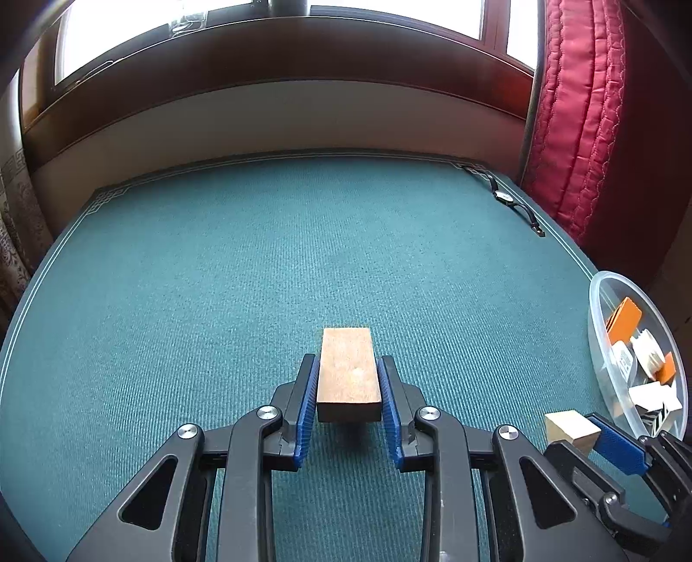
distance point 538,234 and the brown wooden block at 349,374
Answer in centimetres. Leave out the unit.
31.9

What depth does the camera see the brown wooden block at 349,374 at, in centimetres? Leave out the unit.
11.2

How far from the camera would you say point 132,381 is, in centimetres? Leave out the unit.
12.5

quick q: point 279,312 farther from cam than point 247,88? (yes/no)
No

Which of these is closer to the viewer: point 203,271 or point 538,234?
point 203,271

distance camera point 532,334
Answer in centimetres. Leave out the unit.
17.3

